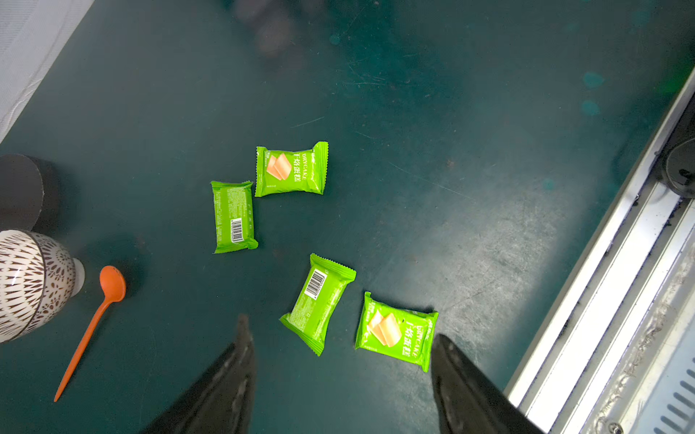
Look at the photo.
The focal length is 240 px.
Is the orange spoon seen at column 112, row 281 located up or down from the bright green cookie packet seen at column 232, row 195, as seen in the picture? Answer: down
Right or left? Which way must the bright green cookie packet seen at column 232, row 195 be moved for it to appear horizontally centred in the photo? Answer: right
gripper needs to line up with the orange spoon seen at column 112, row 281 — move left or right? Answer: left
